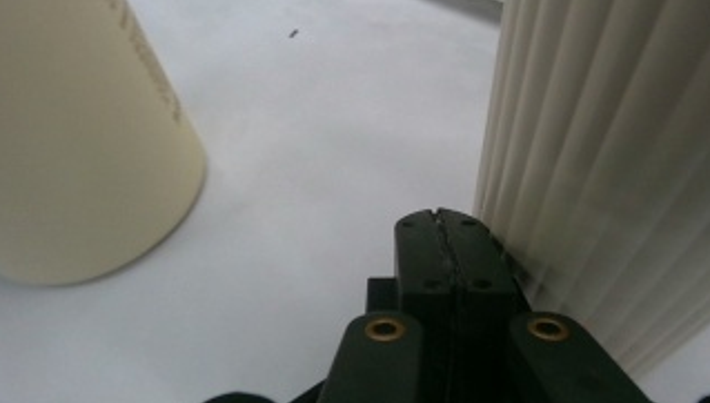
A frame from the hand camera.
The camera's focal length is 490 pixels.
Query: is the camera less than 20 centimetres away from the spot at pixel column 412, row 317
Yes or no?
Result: Yes.
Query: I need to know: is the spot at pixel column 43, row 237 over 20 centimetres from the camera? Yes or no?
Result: No.
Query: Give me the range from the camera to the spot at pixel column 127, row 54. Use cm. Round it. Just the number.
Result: 13
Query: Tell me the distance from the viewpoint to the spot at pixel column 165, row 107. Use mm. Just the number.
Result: 153
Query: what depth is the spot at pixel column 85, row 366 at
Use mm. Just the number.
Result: 143
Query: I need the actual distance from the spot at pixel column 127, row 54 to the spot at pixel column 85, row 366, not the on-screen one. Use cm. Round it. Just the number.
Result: 9
